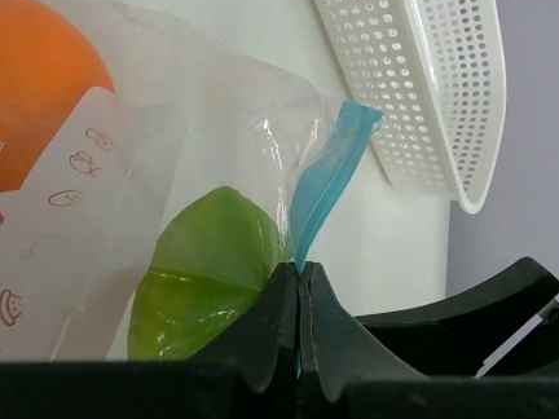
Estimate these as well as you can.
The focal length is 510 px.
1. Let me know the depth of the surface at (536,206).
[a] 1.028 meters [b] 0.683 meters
b
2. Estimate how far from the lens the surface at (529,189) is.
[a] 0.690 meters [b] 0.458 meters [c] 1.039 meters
a
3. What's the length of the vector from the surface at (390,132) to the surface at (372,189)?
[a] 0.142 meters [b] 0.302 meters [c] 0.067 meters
c
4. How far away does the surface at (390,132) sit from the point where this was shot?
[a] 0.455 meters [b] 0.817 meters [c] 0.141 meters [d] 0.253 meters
a
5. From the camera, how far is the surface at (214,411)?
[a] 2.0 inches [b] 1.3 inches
b
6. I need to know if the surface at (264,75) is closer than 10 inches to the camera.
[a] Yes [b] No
b
